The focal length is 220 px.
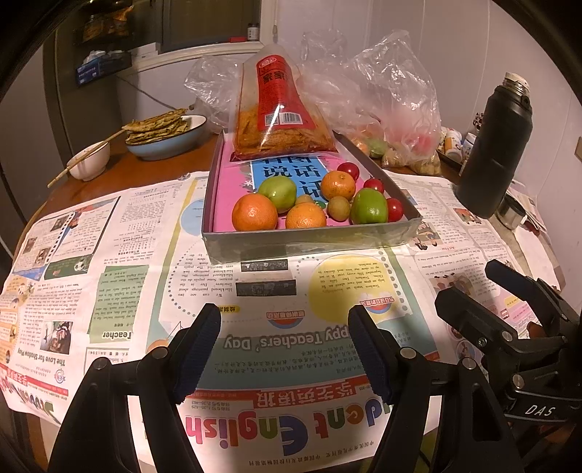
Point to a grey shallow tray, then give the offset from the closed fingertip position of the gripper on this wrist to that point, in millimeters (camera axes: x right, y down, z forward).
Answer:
[312,241], offset (23, -42, 70)

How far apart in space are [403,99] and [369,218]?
257mm

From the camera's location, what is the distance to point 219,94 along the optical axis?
38.4cm

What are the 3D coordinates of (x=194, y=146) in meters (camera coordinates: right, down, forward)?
(-0.193, -0.215, 0.406)

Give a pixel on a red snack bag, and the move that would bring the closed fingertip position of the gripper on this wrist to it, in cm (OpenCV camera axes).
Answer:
(280,108), offset (-1.0, -25.7, 17.6)

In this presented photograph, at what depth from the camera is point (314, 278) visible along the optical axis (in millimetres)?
203

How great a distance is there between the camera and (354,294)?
193mm

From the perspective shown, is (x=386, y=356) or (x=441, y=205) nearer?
(x=386, y=356)

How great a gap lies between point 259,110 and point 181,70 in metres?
1.072

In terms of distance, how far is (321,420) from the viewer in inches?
4.65

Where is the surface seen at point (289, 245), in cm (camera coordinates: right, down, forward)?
(0.2, -0.3, 20.1)

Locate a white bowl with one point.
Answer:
[88,163]

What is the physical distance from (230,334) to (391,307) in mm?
142

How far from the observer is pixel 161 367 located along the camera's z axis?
62 mm

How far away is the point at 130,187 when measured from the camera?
0.982 ft

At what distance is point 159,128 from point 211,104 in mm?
124

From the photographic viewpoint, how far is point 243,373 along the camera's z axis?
0.140 meters

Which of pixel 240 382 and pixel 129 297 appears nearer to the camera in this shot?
pixel 240 382

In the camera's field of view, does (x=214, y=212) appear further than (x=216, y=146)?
No

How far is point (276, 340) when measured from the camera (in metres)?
0.160
